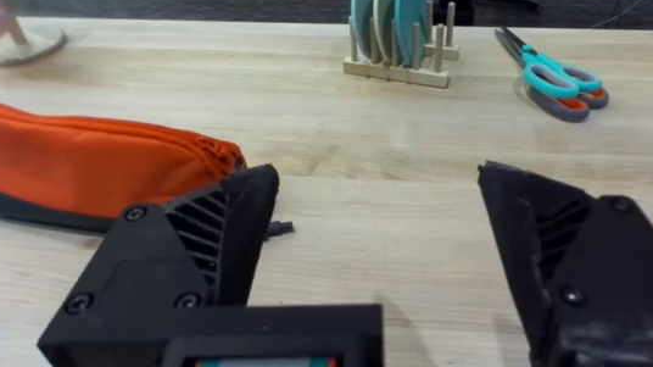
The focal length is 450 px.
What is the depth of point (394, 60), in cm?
51.3
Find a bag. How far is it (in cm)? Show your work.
Pixel: (96, 160)
Edge pixels: (101, 216), (115, 118)
Span in the image = sqrt((115 - 101)^2 + (216 - 118)^2) = 99 px
Actual span ≈ 7.5 cm
Depth = focal length * actual span / span in the image = 450 * 7.5 / 99 = 34.1 cm
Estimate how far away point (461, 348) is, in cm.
28.5
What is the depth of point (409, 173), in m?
0.407
